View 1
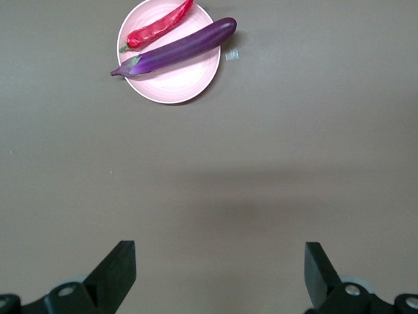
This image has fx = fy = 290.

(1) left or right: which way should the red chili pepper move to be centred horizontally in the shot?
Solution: right
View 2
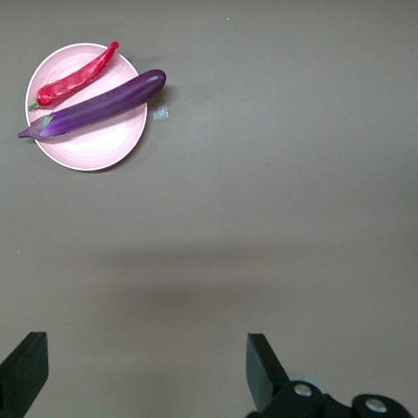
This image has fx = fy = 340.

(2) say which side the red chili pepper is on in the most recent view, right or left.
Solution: left
